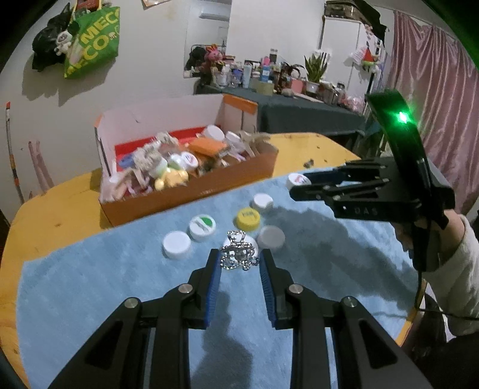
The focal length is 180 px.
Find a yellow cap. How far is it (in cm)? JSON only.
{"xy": [248, 217], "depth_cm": 22.4}
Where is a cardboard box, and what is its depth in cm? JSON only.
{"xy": [233, 114], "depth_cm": 36.3}
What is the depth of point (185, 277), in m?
0.172
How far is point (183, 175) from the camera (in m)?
0.233
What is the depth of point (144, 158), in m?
0.227
